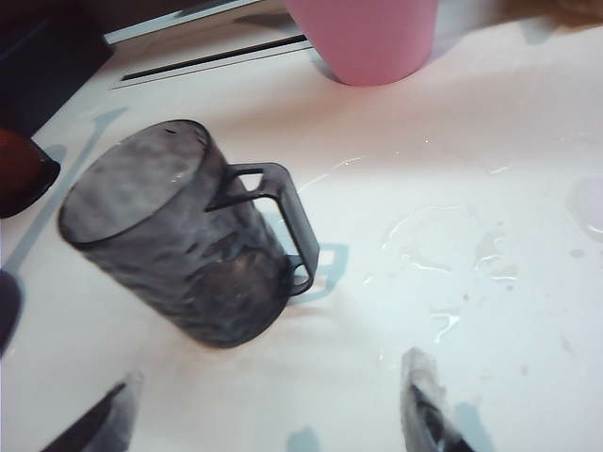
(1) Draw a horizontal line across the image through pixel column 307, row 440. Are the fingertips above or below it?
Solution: Above
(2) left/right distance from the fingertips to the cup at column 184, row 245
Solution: Left 4 cm
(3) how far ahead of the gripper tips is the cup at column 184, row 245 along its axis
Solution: 8 cm
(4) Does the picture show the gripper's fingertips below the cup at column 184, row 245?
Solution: Yes
